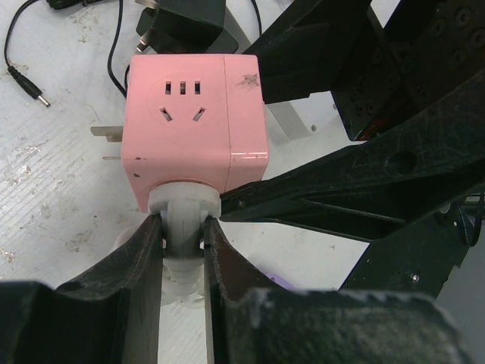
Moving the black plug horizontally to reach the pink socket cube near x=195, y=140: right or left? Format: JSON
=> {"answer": "right"}
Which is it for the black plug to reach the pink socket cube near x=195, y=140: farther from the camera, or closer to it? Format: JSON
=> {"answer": "closer"}
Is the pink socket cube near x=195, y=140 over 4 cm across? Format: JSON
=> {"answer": true}
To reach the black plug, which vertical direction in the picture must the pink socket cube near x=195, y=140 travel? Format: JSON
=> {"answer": "up"}
